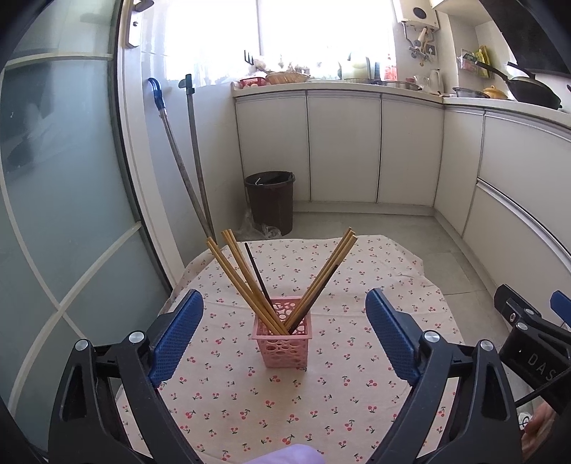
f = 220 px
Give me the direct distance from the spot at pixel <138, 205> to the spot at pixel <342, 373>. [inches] About 19.1 inches.
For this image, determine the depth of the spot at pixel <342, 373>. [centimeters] About 28.8 centimeters.
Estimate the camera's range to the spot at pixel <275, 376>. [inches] About 11.6 inches.
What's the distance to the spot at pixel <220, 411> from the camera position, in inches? About 9.3 inches.
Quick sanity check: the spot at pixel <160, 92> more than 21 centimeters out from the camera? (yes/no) Yes.
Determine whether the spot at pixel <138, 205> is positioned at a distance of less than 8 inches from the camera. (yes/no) No.
